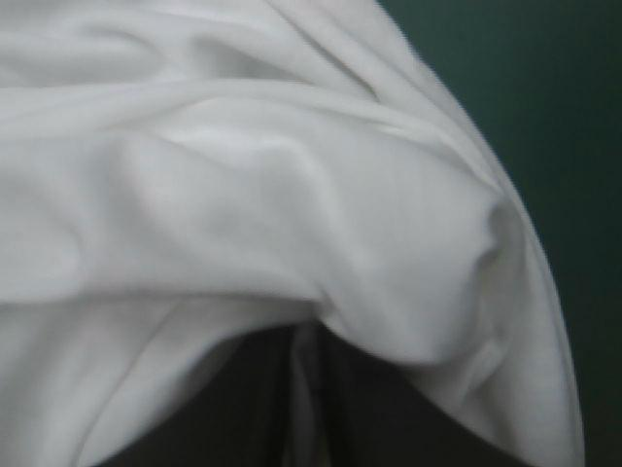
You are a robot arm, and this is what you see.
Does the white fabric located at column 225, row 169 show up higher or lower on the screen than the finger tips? higher
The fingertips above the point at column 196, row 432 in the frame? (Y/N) Y
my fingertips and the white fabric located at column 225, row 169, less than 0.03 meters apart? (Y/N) N
